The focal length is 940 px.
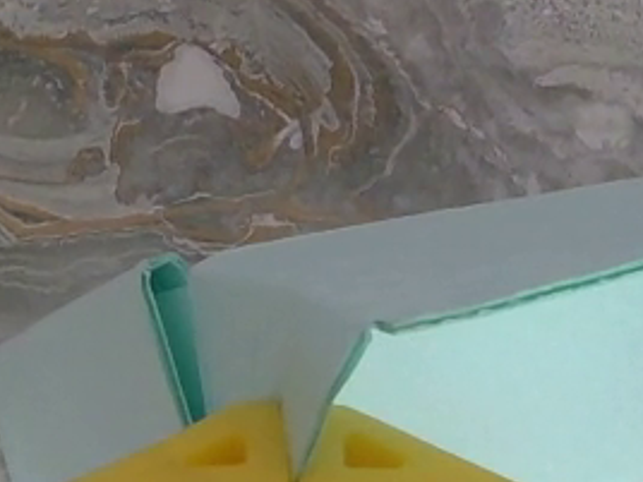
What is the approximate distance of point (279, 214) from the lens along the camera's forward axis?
23.1 centimetres

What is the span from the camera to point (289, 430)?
0.284 feet

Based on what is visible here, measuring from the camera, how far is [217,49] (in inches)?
8.96

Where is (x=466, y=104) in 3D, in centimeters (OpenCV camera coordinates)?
(4.1, -3.9, 26.4)

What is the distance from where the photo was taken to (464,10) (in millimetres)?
268

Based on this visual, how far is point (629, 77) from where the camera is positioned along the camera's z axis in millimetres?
299

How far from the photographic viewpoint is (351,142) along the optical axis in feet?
0.80

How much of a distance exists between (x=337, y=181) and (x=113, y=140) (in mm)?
59

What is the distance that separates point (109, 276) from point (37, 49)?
0.05m

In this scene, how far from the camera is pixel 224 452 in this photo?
0.08m

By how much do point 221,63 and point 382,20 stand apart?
51 millimetres

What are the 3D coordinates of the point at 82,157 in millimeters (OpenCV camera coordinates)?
(-53, -19, 208)

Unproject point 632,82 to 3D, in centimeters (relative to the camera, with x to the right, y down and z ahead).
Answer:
(9.8, -5.0, 29.9)

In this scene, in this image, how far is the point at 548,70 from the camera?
0.923 feet

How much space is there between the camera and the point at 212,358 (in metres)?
0.11
